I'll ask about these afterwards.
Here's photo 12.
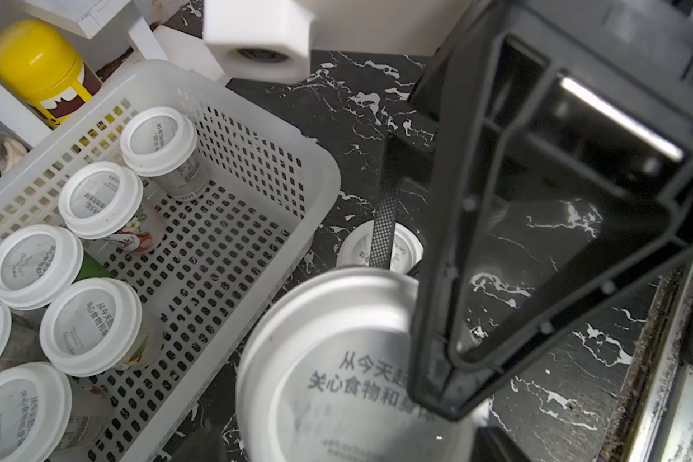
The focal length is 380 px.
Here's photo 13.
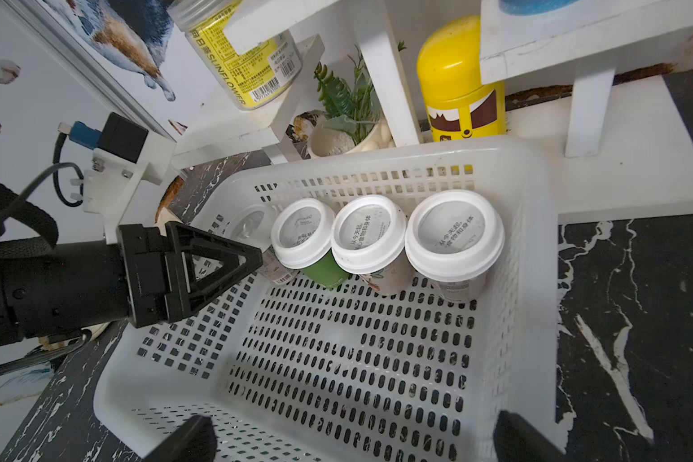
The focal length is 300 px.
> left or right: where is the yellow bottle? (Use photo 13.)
right
